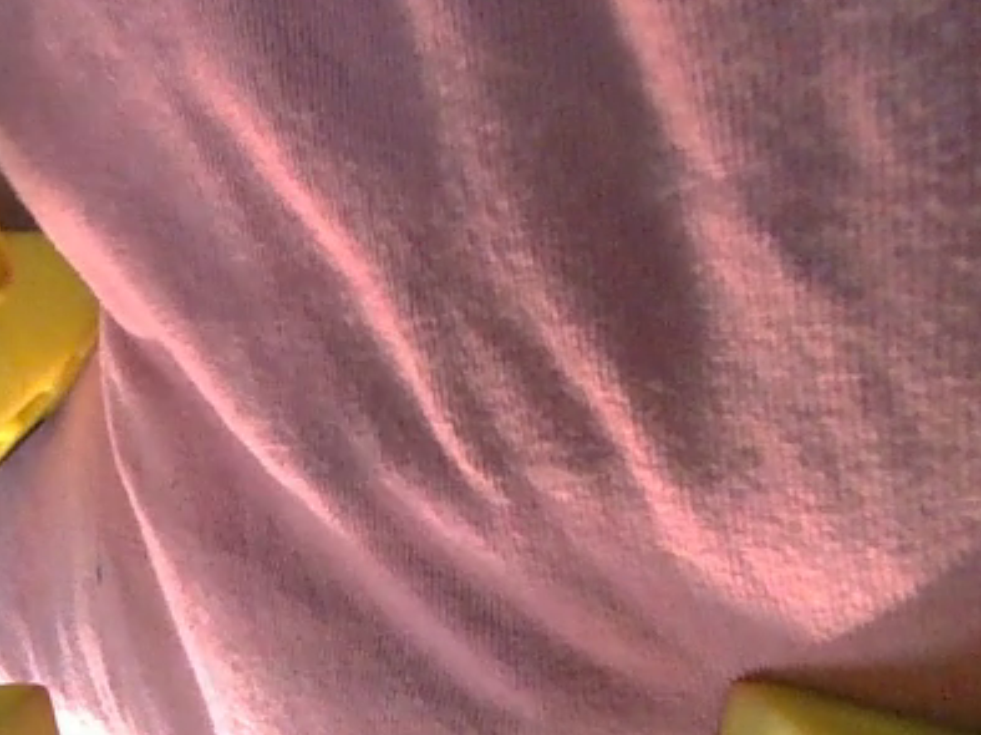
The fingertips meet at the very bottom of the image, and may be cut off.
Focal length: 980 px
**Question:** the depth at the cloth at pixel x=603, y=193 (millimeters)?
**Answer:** approximately 81 mm

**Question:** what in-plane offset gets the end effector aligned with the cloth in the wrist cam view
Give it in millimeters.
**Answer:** 17 mm right, 50 mm up

